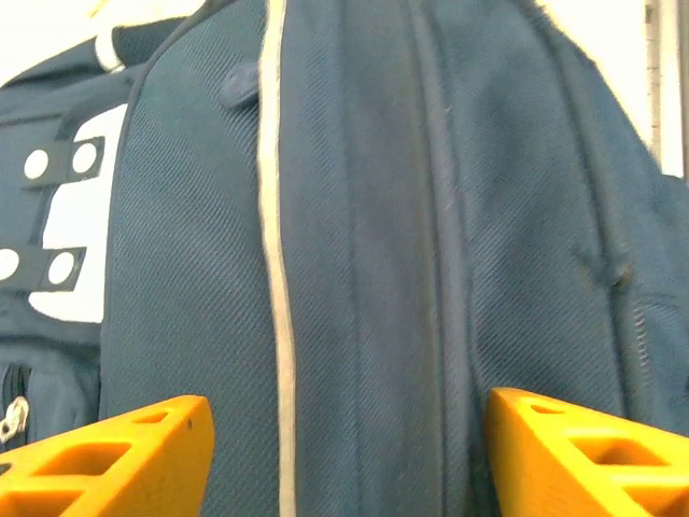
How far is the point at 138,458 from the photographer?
66 mm

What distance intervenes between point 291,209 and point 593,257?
76 mm

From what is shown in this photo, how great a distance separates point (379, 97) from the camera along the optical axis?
0.357 ft

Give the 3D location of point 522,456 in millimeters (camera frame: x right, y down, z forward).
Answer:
(33, 36, 76)

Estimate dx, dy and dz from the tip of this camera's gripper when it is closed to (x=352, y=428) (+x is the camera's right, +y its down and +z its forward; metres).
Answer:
(0.001, 0.005, 0.005)

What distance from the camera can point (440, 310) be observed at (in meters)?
0.096

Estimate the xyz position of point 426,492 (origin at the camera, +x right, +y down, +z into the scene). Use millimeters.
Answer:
(19, 52, 93)

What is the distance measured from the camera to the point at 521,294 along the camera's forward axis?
0.342ft

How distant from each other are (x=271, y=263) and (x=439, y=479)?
2.49 inches

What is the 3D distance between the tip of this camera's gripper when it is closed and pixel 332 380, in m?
0.010

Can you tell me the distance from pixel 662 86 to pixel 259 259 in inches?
9.91

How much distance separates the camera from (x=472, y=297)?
0.336 ft

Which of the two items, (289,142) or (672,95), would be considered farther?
(672,95)

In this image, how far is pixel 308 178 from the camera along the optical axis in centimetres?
11.0

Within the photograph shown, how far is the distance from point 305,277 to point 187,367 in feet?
0.157

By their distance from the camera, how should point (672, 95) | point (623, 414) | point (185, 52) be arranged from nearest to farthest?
point (623, 414), point (185, 52), point (672, 95)

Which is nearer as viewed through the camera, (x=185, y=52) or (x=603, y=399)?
(x=603, y=399)

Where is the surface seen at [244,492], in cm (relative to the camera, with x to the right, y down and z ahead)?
(-2.3, 5.5, 9.9)

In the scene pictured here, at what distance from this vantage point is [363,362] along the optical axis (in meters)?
0.101

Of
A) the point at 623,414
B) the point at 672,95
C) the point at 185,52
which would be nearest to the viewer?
the point at 623,414

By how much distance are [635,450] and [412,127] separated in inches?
3.13

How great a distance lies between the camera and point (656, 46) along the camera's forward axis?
0.240 m

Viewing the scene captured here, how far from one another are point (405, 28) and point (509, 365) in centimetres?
9.0

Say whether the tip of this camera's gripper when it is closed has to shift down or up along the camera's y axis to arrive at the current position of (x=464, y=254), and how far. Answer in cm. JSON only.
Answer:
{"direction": "up", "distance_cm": 3.5}

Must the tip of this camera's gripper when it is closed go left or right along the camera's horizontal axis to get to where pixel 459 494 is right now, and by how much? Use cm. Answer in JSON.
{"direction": "right", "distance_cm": 2.4}

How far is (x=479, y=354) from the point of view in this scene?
10.2 centimetres

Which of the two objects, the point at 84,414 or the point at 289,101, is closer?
the point at 289,101
